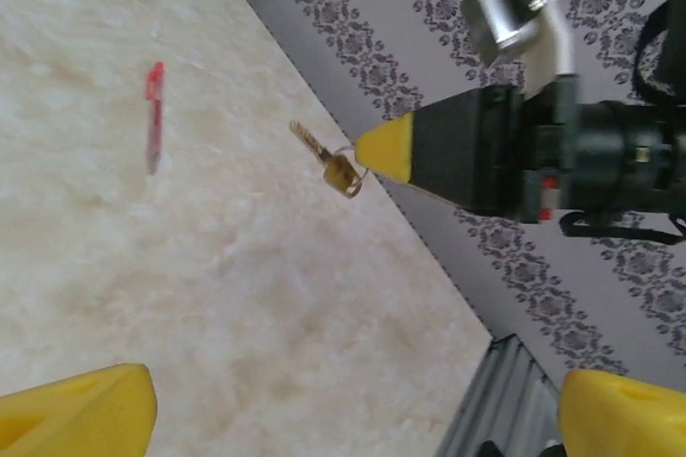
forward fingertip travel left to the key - 17.3 cm.
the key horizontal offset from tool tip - Left: 0.9 cm.
